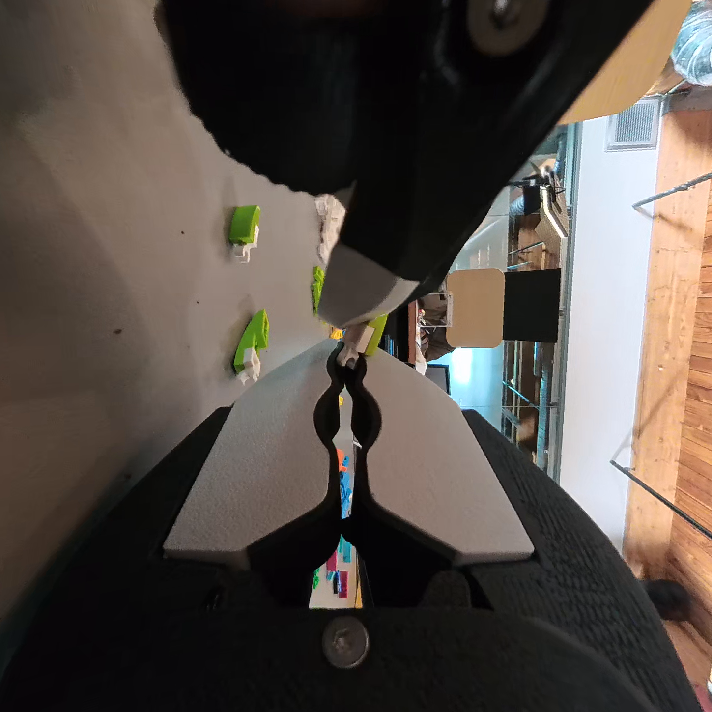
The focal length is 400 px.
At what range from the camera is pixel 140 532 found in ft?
0.216

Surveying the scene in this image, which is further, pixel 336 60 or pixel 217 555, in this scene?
pixel 217 555

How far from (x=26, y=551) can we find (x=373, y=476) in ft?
0.190

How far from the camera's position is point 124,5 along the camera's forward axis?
0.284 ft

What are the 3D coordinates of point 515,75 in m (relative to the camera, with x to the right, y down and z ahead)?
(0.014, -0.024, 0.036)

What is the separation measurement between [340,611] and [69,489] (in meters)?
0.052

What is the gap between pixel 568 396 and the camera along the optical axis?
12.780 feet

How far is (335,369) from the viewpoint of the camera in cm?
11.3

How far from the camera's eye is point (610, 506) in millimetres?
3953

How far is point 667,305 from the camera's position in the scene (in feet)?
11.939

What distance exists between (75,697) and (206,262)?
0.105 meters

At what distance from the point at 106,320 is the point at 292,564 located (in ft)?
0.196

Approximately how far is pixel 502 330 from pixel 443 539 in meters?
1.753

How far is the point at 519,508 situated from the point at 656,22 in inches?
24.22

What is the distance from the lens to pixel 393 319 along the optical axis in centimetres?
177.3

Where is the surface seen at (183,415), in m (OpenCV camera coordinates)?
(-0.047, 0.017, 0.106)

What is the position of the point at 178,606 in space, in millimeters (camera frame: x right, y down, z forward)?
(-26, 37, 56)

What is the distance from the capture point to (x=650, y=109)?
137.40 inches

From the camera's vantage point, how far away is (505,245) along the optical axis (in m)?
3.972
